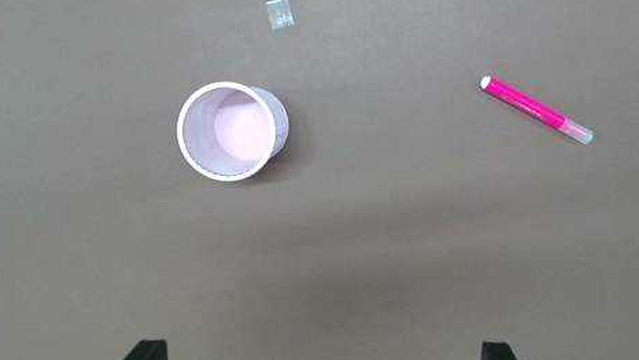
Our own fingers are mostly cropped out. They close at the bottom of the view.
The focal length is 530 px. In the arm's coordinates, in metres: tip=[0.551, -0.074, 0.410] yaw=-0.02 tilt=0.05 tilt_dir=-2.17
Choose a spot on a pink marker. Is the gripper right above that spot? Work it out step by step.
Pink marker: pixel (494, 85)
Where the gripper would land: (361, 159)
Offset right in the picture ~ 0.141 m
Offset up in the picture ~ 0.078 m
Picture right, in the arm's axes = (cos(yaw), sin(yaw)) = (cos(-0.02), sin(-0.02)) = (1.000, -0.020)
Picture up, in the arm's axes = (-sin(yaw), cos(yaw)) = (0.020, 1.000)
Move = offset right * picture right + offset up * picture up = 0.141 * (1.000, -0.020) + 0.078 * (0.020, 1.000) = (0.143, 0.075) m
Target = tip + move = (0.551, -0.074) + (0.143, 0.075) = (0.694, 0.001) m
Length of the move = sqrt(0.143**2 + 0.075**2) = 0.161 m
Lined up (within 0.02 m)? 0.161 >= 0.02, so no
